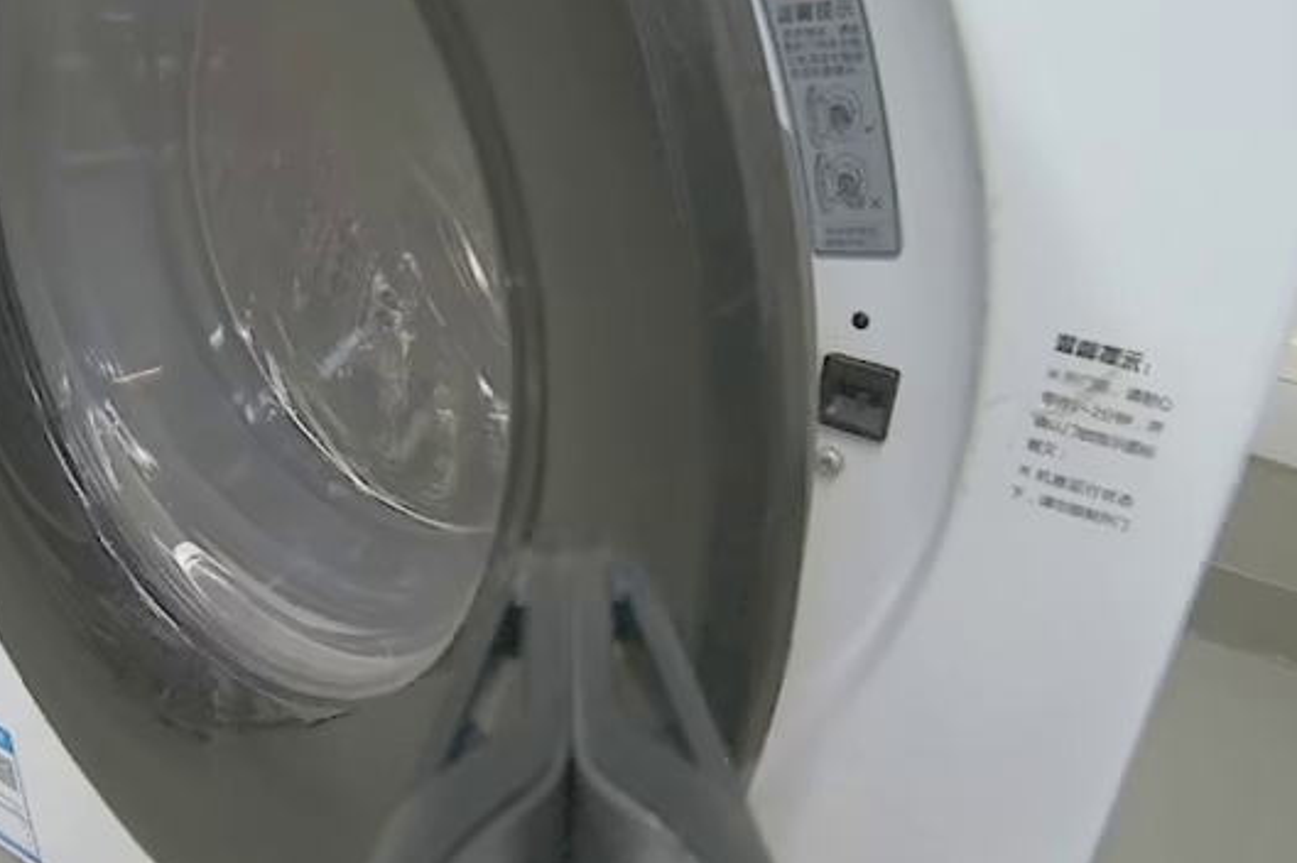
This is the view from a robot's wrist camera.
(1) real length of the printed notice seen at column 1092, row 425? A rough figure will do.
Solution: 50 mm.
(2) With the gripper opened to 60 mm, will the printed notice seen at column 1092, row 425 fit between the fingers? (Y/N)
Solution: Y.
